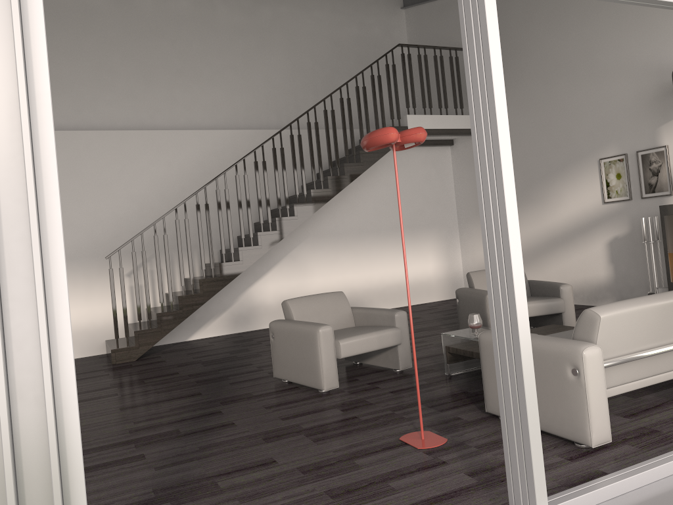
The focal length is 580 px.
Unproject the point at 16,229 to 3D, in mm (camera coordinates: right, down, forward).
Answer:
(-812, 0, 1475)

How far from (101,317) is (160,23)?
4747 mm

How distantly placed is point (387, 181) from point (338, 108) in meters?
1.81

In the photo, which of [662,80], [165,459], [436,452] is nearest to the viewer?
[436,452]

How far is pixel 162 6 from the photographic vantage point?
9.35m

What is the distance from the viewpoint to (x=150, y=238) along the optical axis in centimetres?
810

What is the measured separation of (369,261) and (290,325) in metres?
4.71

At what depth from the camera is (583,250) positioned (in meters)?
7.90

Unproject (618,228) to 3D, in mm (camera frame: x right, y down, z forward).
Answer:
(3568, -18, 7378)

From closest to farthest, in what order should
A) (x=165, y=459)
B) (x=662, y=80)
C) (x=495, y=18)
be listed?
1. (x=495, y=18)
2. (x=165, y=459)
3. (x=662, y=80)

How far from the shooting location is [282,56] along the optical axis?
10.2 meters

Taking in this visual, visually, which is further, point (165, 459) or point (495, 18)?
point (165, 459)

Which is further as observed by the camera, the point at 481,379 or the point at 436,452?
the point at 481,379

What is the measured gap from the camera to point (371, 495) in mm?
2701

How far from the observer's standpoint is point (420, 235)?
32.8 ft

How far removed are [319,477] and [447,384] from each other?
1.83 m

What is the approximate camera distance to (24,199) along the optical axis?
149cm

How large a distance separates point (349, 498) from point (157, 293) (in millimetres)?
5981

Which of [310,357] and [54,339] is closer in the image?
[54,339]

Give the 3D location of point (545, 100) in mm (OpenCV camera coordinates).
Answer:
(2974, -1847, 8300)

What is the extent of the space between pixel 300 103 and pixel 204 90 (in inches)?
66.1

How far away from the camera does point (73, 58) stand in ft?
28.7

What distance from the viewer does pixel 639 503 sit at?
2.35 m
